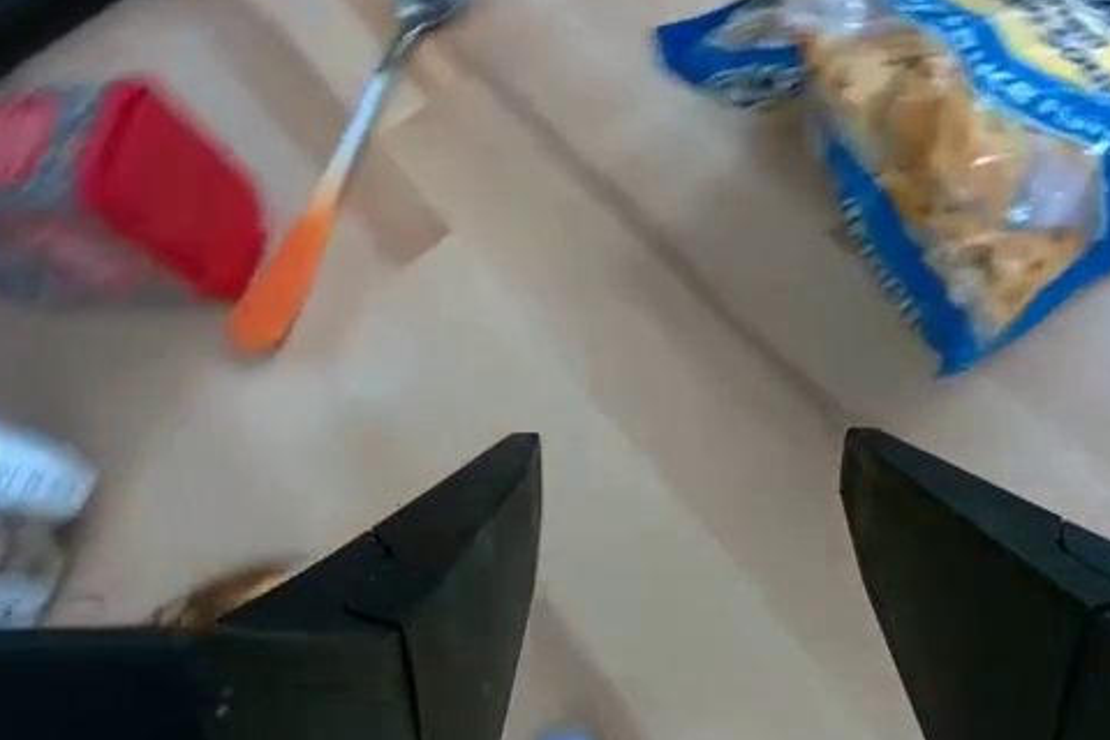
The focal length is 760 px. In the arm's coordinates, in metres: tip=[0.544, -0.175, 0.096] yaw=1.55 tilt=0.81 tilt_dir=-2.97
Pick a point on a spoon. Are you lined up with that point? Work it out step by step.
Spoon: pixel (283, 287)
Spot straight below the gripper: (754, 569)
Offset right in the image ~ -0.149 m
Offset up in the image ~ 0.093 m
Image right, in the arm's axes = (cos(yaw), sin(yaw)) = (cos(1.55), sin(1.55)) = (0.021, 1.000)
Image up, in the arm's axes = (-sin(yaw), cos(yaw)) = (-1.000, 0.021)
Move = offset right * image right + offset up * image up = -0.149 * (0.021, 1.000) + 0.093 * (-1.000, 0.021) = (-0.096, -0.147) m
Target = tip + move = (0.544, -0.175) + (-0.096, -0.147) = (0.448, -0.322) m
Distance to move = sqrt((-0.096)**2 + (-0.147)**2) = 0.176 m
Lined up (within 0.02 m)? 0.176 >= 0.02, so no
